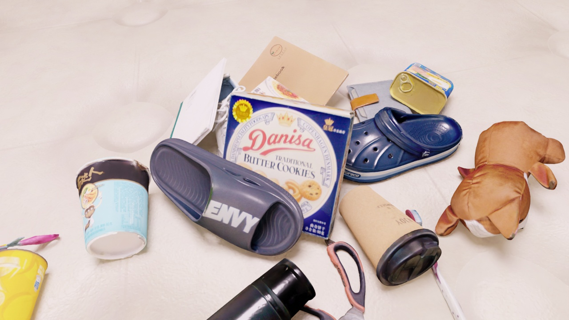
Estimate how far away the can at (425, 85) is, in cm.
77.2
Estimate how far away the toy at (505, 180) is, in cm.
59.0
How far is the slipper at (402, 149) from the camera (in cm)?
67.5
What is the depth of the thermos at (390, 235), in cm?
55.5
